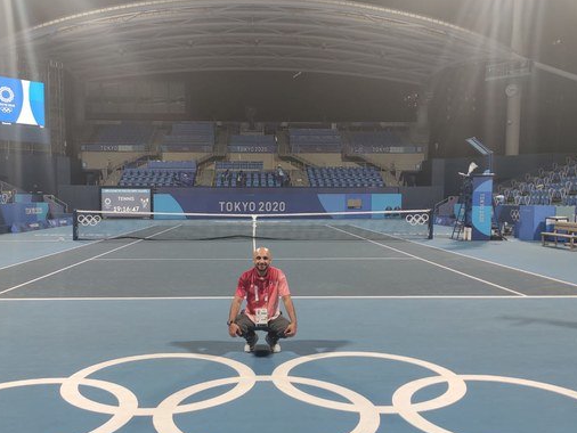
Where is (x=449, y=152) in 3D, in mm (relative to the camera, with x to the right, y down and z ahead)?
(15041, -5979, 46892)

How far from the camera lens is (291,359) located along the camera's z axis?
5758mm

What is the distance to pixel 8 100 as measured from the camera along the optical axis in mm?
36914

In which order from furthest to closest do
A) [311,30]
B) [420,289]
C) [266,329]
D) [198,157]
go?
[198,157], [311,30], [420,289], [266,329]

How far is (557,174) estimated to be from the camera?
126 feet

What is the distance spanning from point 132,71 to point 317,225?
95.8 ft

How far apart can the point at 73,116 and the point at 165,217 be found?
16.9 meters

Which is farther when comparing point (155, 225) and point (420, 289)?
point (155, 225)

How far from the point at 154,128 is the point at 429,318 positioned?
52302 mm

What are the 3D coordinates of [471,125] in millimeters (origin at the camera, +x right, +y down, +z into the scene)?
(16165, -7986, 44639)

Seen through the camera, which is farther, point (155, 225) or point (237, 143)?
point (237, 143)

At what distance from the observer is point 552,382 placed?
5.12 m

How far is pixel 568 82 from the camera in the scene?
40.2m

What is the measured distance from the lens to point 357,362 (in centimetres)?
560

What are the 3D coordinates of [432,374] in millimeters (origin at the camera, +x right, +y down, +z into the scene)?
(1543, 1698, 5246)

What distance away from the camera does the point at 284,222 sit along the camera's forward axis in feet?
123

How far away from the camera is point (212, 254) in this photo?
1682cm

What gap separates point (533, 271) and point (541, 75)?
3363 cm

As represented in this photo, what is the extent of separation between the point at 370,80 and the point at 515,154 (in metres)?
18.9

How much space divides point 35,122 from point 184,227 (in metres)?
16.6

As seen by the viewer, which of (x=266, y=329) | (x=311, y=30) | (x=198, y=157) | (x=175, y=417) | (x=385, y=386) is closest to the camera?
(x=175, y=417)

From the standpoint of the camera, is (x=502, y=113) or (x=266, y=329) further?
(x=502, y=113)

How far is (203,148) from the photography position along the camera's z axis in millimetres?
52460
